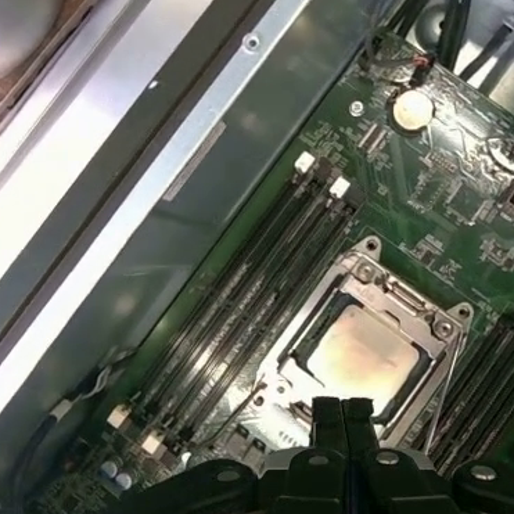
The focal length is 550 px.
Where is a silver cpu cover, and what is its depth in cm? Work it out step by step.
Position in the image: (369, 337)
Edges: (303, 305), (431, 397)
Size in pixels = sqrt((431 - 303)**2 + (397 - 305)**2) = 158 px
Real size ~ 7.6 cm
Depth = focal length * real size / size in pixels = 550 * 7.6 / 158 = 26.5 cm
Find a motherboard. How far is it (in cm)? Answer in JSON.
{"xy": [424, 261], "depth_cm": 27.2}
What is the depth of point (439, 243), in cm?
27.3
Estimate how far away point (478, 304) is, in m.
0.270
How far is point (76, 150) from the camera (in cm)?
30.7
